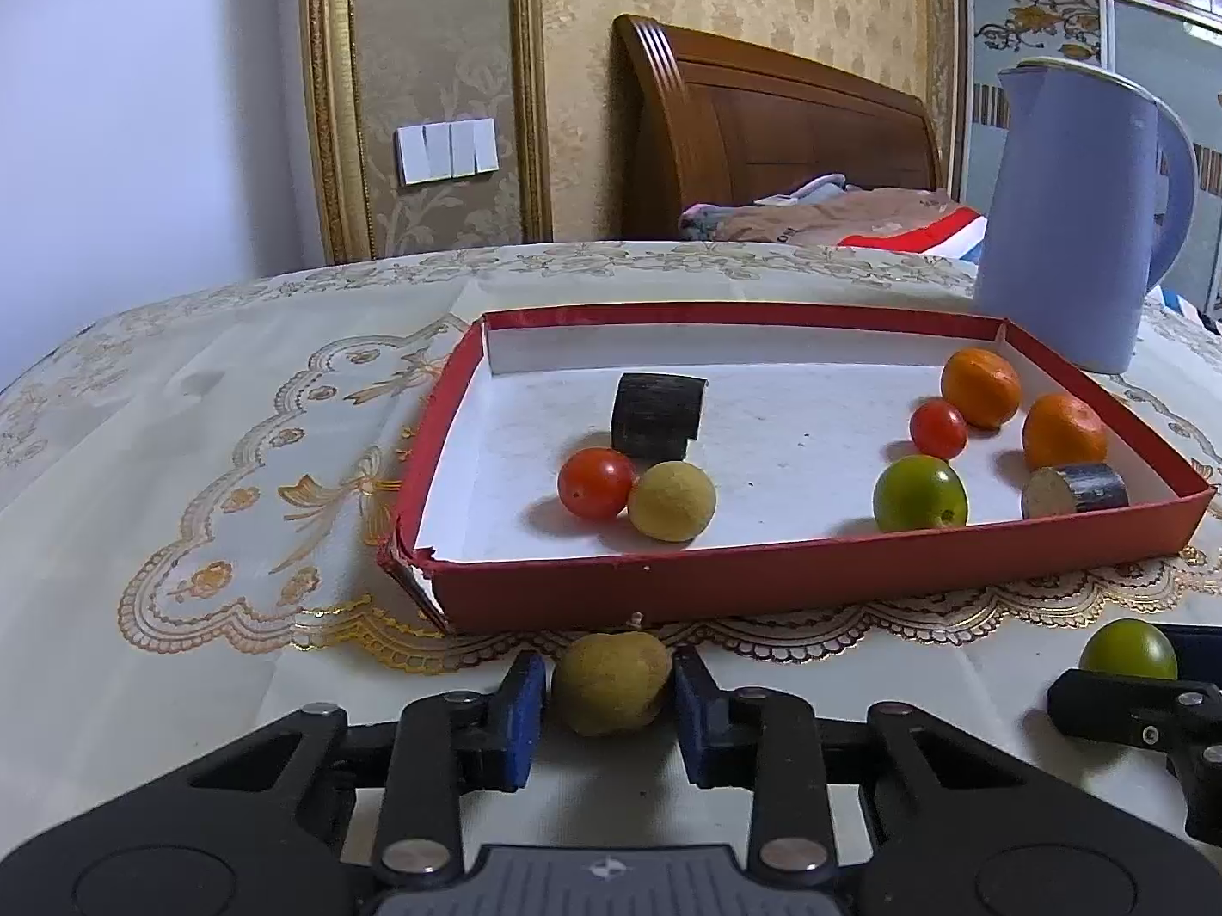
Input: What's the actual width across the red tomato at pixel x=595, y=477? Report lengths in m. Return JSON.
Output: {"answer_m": 0.024}
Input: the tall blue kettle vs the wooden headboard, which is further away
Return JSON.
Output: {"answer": "wooden headboard"}
